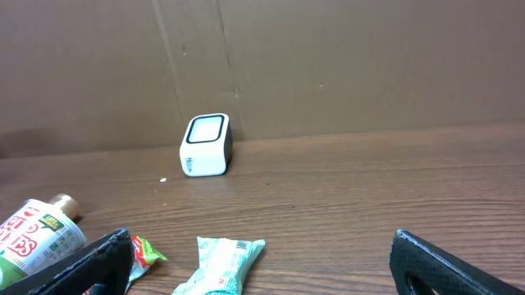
How far ahead, along the approach direction, is the teal packet from the gripper fingers?
Options: 7 cm | 14 cm
Answer:
14 cm
How big a vertical shift, in the end effector's frame, aims the gripper at the teal packet?
Options: up by 16 cm | down by 16 cm
Answer:
down by 16 cm
fingers to the barcode seen at (241, 244) how far
Options: 11 cm | 22 cm
Answer:
22 cm
Work out how far left or right the teal packet is from the claw.
Options: left by 4 cm | right by 4 cm
Answer:
left by 4 cm
